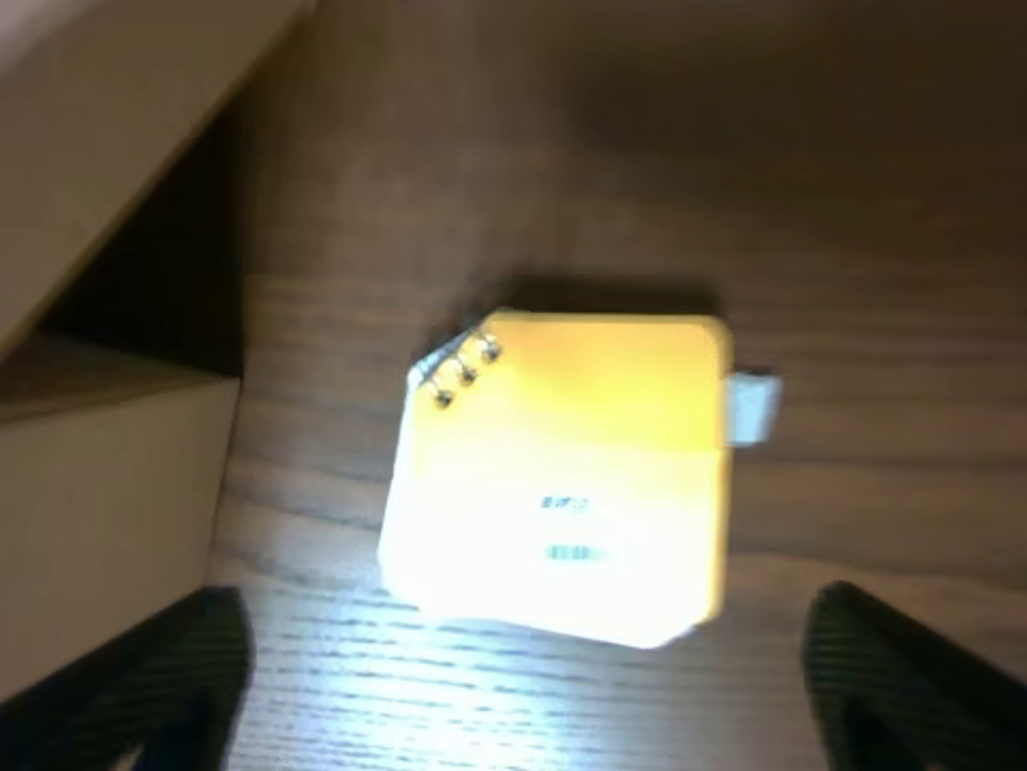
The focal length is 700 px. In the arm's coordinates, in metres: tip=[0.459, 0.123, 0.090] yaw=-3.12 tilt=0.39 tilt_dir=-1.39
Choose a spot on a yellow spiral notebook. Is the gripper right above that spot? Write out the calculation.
Yellow spiral notebook: at (557, 512)
Going straight down, the gripper lands at: (545, 506)
Gap right in the picture ≈ 0.003 m
Gap up in the picture ≈ -0.002 m
Picture right, in the arm's axes = (cos(yaw), sin(yaw)) = (cos(-3.12), sin(-3.12)) = (-1.000, -0.022)
Picture up, in the arm's axes = (-sin(yaw), cos(yaw)) = (0.022, -1.000)
Move = gap right * picture right + gap up * picture up = 0.003 * (-1.000, -0.022) + (-0.002) * (0.022, -1.000) = (-0.003, 0.002) m
New position = tip + move = (0.459, 0.123) + (-0.003, 0.002) = (0.456, 0.125) m
Length of the move = sqrt((-0.003)^2 + 0.002^2) = 0.004 m
Lined up (within 0.02 m)? 0.004 < 0.02, so yes
